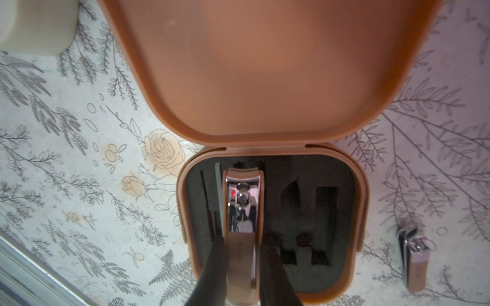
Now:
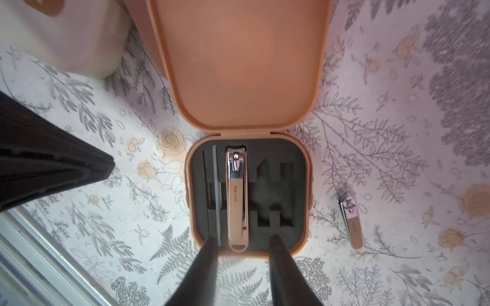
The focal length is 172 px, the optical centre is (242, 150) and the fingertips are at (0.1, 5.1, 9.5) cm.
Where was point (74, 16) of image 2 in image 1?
out of view
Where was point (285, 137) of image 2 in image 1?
[328, 152]
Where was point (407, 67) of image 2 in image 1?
out of view
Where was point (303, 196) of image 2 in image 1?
[349, 233]
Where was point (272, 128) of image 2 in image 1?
[309, 140]
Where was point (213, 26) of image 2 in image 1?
out of view
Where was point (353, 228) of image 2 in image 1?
[416, 272]
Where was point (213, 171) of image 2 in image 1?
[217, 197]
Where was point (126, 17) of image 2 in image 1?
out of view
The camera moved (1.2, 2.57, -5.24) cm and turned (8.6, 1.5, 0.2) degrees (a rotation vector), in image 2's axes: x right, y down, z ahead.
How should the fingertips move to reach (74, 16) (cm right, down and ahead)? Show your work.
Match in image 1: out of view, so can't triangulate
Depth by eye ≈ 13.2 cm
Right of the camera ≈ -12.9 cm
Down from the camera ≈ -9.6 cm
Offset = (right, down, depth) − fingertips = (-12.9, -9.6, 13.2) − (0.1, 5.1, 9.5) = (-13.0, -14.7, 3.7) cm
Between the fingers? no
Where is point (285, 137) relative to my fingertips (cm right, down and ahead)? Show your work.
Match in image 1: (328, 152)
Lens distortion: small
Corrected for the turn = (328, 152) rotated by (-8.6, -1.5, -0.2) degrees = (324, 178)
Shift in y = 178 − 137 = 41 px
Pixels from centre = 178 − 150 = 28 px
Depth = (focal length × move down − pixels from centre × move ahead) / shift = (172 × 2.57 − 28 × (-5.24)) / 41 = (442.04 − (-146.72)) / 41 = 588.76 / 41 = 14.4 cm
Right of the camera = (x − centre x) × depth / focal length = (285 − 242) × 14.4 / 172 = 3.6 cm
Down from the camera = (y − centre y) × depth / focal length = (137 − 150) × 14.4 / 172 = -1.1 cm
Offset = (right, down, depth) − fingertips = (3.6, -1.1, 14.4) − (0.1, 5.1, 9.5) = (3.5, -6.2, 4.9) cm
Between the fingers? no
